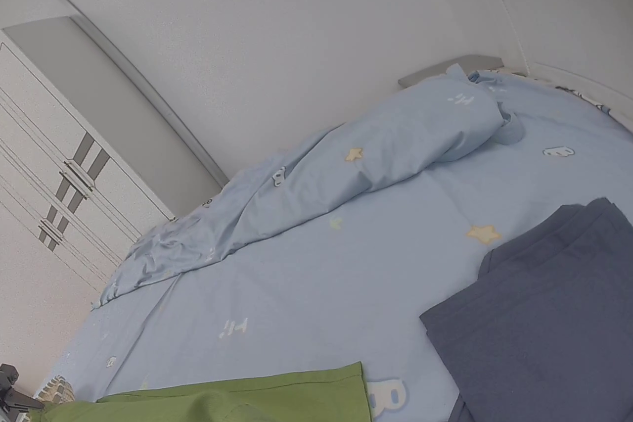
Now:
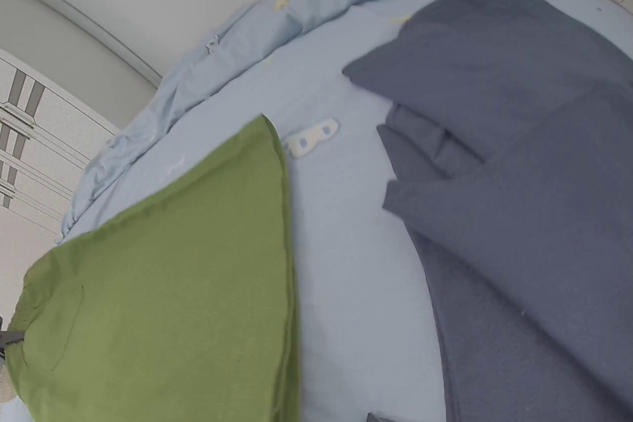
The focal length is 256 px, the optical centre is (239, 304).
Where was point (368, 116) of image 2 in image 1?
[434, 400]
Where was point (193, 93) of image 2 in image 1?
[255, 229]
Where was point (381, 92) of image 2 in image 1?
[451, 371]
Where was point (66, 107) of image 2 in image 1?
[127, 181]
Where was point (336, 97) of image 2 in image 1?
[409, 346]
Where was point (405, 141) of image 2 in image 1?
out of view
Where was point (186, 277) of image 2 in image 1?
out of view
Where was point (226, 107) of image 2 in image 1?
[291, 272]
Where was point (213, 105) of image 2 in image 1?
[276, 256]
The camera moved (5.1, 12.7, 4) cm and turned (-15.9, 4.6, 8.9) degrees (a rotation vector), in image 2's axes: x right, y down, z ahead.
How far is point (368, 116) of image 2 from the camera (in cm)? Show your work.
In image 1: (434, 400)
Lens distortion: too large to triangulate
Depth ≈ 13.7 cm
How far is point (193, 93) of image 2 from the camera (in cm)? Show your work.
In image 1: (255, 229)
Lens distortion: too large to triangulate
Depth ≈ 41.8 cm
